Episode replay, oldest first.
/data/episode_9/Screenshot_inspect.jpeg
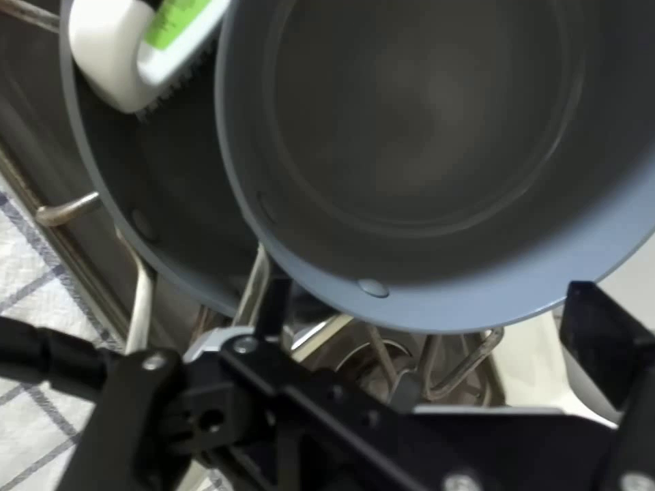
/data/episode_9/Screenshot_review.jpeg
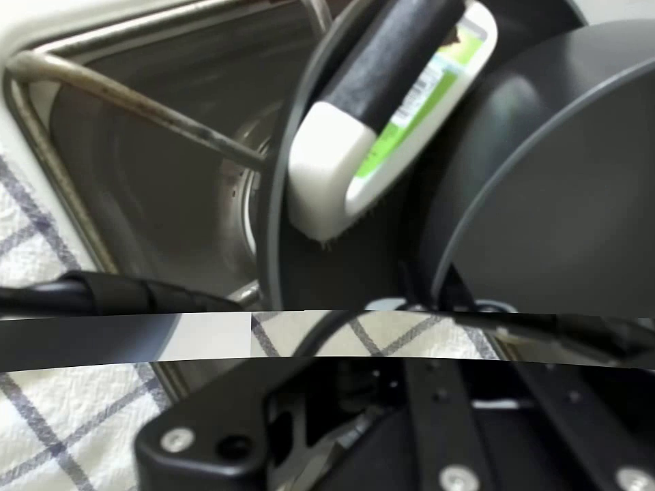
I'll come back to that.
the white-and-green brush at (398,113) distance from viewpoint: 0.14 m
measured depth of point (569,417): 0.08 m
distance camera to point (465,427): 0.08 m
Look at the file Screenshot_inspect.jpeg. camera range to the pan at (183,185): 0.21 m
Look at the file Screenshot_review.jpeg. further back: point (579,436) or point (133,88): Point (133,88)
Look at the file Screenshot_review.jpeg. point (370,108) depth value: 0.12 m
